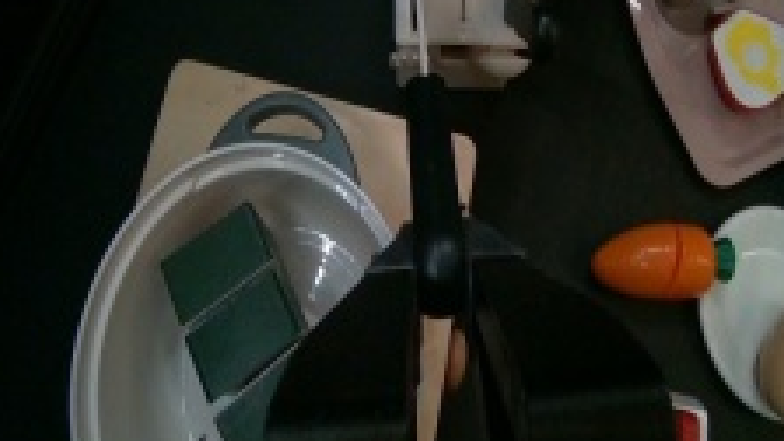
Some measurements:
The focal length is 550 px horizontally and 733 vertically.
For someone facing the lens head-on, which arm, left or right, could reach the plate at [782, 260] without crossing their body?
left

From the point of view of a person staring straight into this camera, is the carrot toward their left or right?
left

In a left-to-right scan of the image, is the carrot met before or after the midpoint?
after

